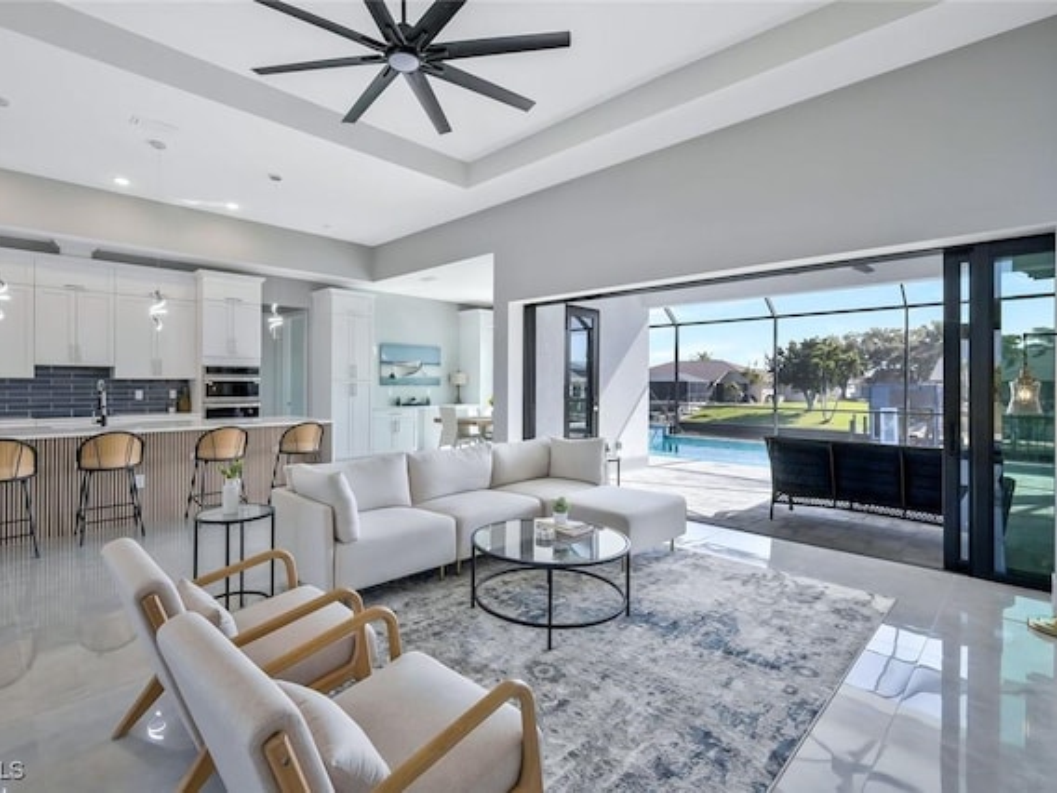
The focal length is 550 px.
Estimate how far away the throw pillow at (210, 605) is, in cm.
182.5
